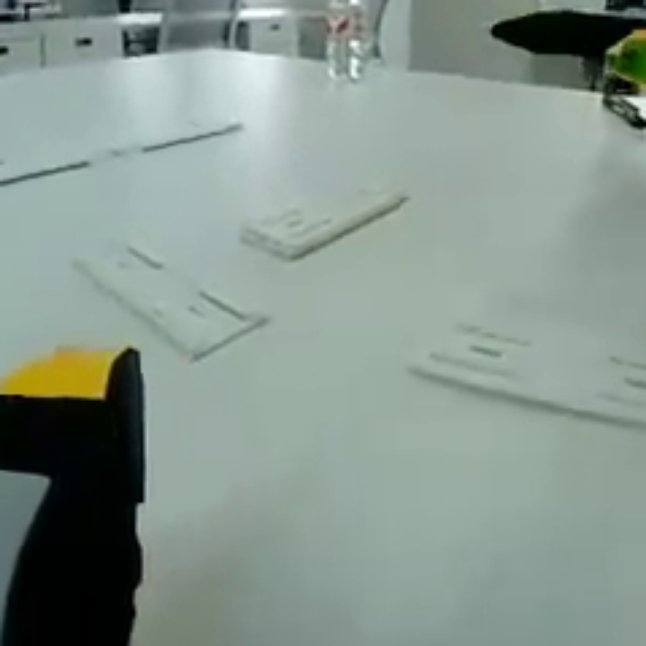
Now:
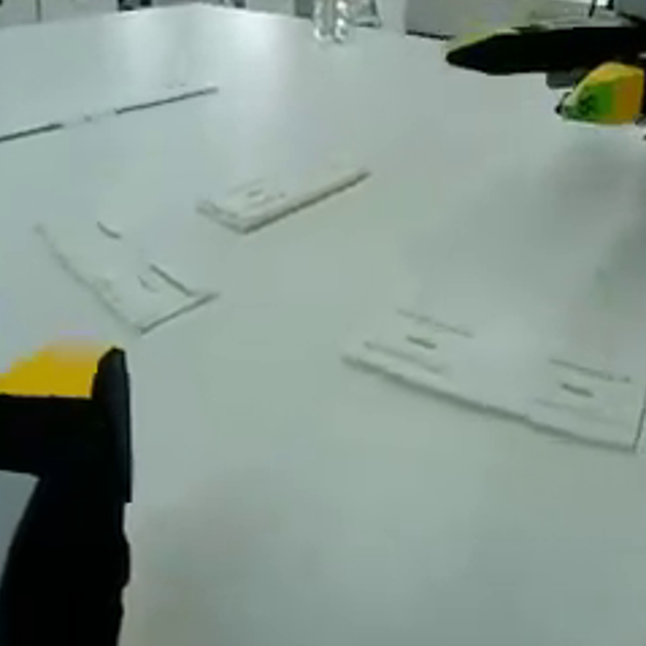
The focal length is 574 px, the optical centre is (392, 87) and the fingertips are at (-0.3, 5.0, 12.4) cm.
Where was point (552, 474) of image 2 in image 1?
[630, 463]
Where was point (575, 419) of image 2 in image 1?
[642, 411]
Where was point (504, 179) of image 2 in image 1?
[547, 197]
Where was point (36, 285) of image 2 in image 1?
[77, 316]
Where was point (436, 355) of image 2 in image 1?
[502, 362]
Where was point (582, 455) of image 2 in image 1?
out of view
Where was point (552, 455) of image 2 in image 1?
[626, 447]
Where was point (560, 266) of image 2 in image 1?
[612, 273]
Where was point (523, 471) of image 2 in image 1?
[592, 465]
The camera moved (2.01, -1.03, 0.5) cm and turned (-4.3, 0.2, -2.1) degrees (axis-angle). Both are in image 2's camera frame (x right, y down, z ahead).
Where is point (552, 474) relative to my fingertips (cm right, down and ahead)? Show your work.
Same point in image 1: (630, 463)
Lens distortion: too large to triangulate
Estimated depth ≈ 13.6 cm
Right of the camera ≈ 4.7 cm
Down from the camera ≈ 11.4 cm
Offset = (right, down, depth) − fingertips = (4.7, 11.4, 13.6) − (-0.3, 5.0, 12.4) = (5.0, 6.4, 1.2) cm
Between the fingers? no
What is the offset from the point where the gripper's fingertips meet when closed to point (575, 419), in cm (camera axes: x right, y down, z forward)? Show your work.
Same point in image 1: (642, 411)
Lens distortion: too large to triangulate
Estimated depth ≈ 16.0 cm
Right of the camera ≈ 6.1 cm
Down from the camera ≈ 11.0 cm
Offset = (right, down, depth) − fingertips = (6.1, 11.0, 16.0) − (-0.3, 5.0, 12.4) = (6.4, 6.0, 3.6) cm
Between the fingers? no
